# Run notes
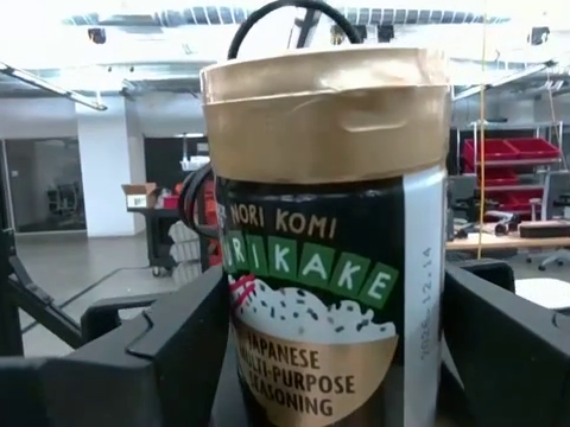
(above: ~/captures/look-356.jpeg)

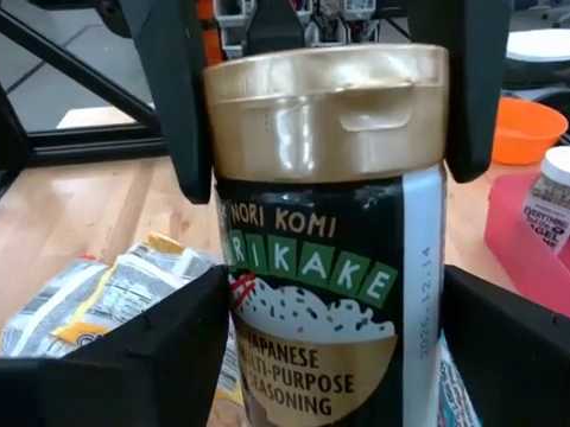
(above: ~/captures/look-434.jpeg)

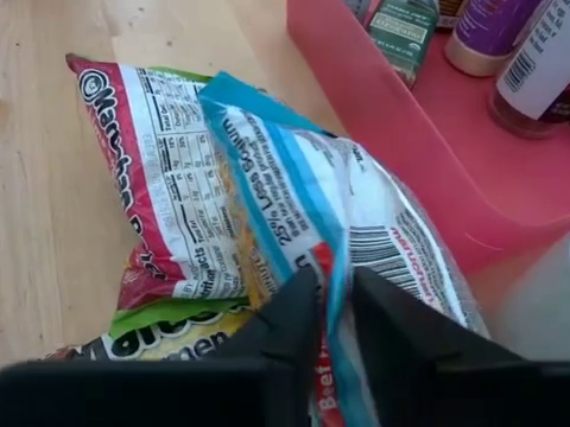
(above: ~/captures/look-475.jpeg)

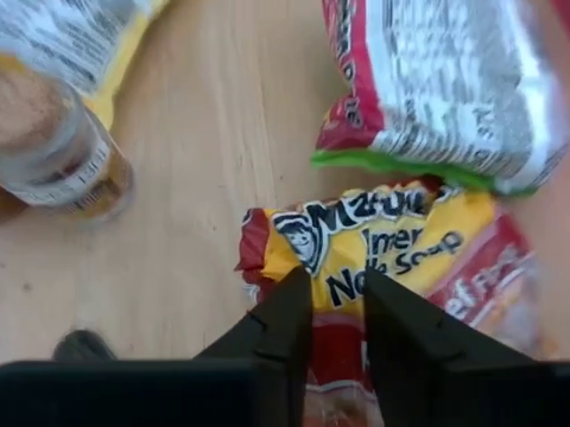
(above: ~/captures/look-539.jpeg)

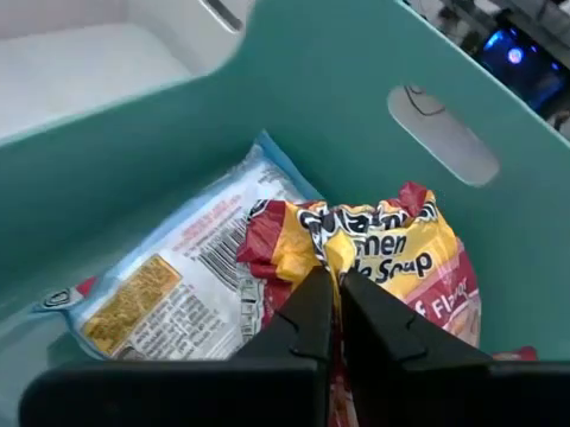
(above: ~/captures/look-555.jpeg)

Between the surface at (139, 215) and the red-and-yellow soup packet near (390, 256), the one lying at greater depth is the surface at (139, 215).
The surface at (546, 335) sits 14 cm from the camera.
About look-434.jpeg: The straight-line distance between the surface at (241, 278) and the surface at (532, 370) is 6 cm.
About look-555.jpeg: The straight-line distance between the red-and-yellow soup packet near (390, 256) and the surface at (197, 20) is 20 cm.
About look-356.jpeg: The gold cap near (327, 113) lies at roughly 7 cm from the camera.
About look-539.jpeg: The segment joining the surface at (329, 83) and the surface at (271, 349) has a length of 16 cm.
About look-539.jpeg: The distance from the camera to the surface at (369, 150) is 13 cm.
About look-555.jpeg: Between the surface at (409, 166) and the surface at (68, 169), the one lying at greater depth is the surface at (409, 166).
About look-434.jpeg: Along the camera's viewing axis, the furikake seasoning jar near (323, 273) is 7 cm out.
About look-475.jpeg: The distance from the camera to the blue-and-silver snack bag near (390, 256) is 10 cm.
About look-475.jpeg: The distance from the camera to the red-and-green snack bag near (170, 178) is 15 cm.
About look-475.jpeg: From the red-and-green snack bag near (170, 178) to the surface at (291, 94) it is 14 cm.
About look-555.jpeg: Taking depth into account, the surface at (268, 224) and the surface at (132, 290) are 6 cm apart.
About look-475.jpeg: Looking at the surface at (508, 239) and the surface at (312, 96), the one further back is the surface at (312, 96).
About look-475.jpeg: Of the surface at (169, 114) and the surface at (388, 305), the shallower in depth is the surface at (388, 305).
